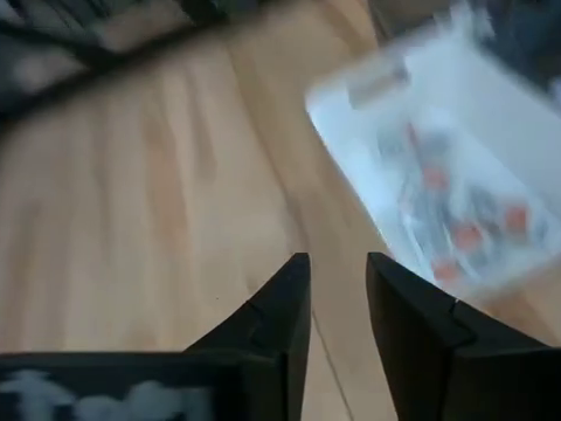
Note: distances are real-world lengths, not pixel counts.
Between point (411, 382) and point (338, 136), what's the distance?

11.3 in

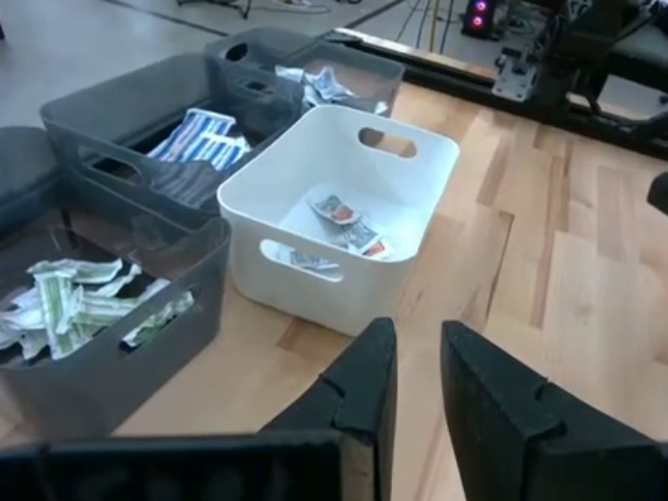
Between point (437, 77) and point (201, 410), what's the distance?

17.8 in

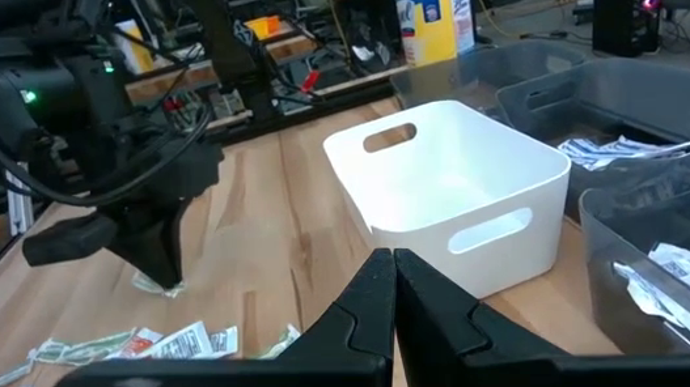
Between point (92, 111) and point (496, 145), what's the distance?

12.0 in

